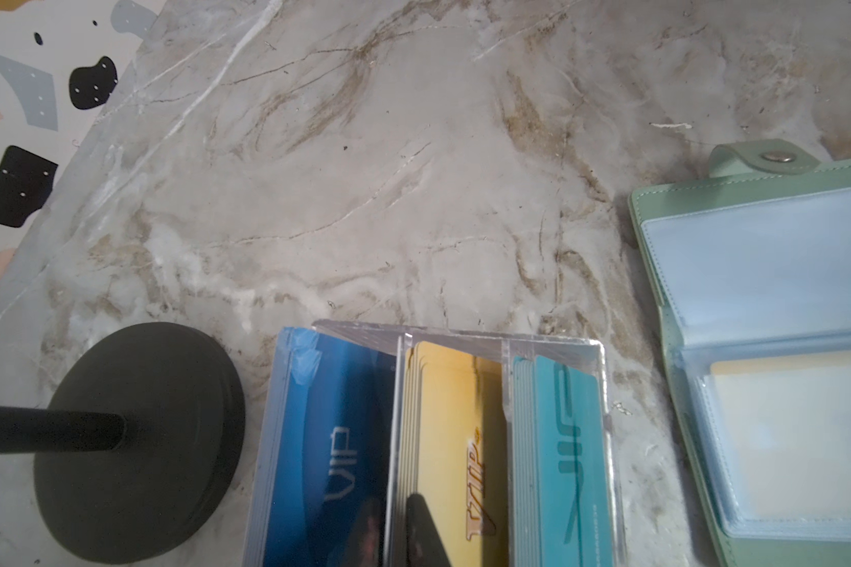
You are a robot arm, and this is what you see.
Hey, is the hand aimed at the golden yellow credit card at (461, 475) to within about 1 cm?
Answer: No
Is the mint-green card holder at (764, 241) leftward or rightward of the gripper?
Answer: Right
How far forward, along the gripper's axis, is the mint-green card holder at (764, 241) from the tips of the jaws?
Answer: Approximately 8.8 cm
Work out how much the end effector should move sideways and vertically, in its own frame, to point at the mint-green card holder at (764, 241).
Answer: Right by 16.6 cm, then up by 5.0 cm
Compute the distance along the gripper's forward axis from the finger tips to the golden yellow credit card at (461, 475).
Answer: Approximately 1.8 cm
